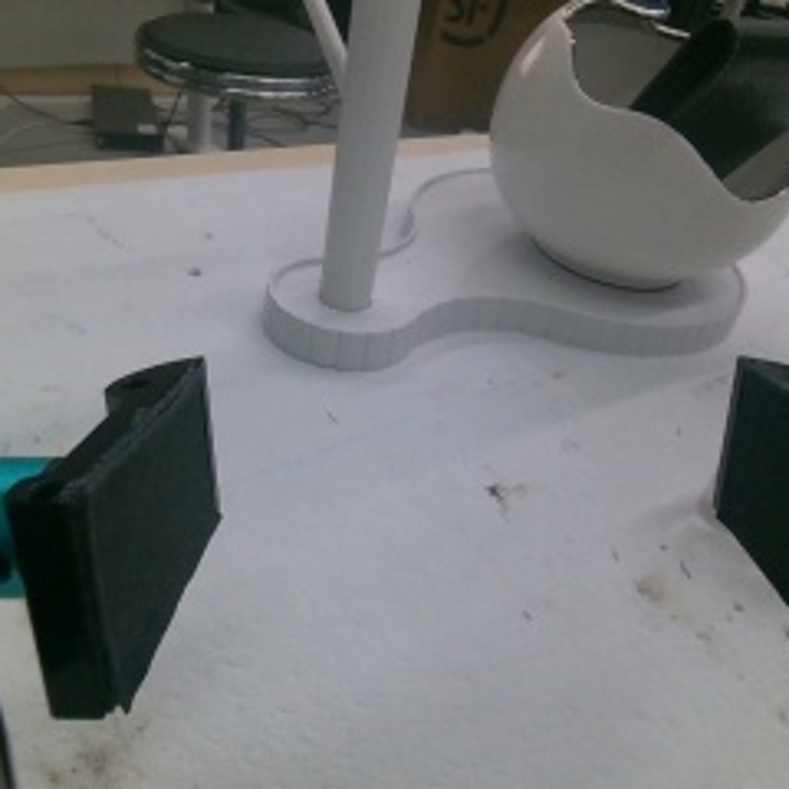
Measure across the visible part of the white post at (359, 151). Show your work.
Real size ≈ 1.8 cm
Edges: (336, 148), (392, 157)
Size in pixels = sqrt((392 - 336)^2 + (157 - 148)^2) = 57 px
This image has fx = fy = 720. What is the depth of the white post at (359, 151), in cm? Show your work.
Depth = focal length * real size / size in pixels = 720 * 1.8 / 57 = 22.7 cm
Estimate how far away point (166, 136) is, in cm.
198.1
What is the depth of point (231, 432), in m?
0.22
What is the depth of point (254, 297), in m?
0.28
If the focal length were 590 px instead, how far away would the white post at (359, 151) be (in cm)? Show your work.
Depth = focal length * real size / size in pixels = 590 * 1.8 / 57 = 18.6 cm
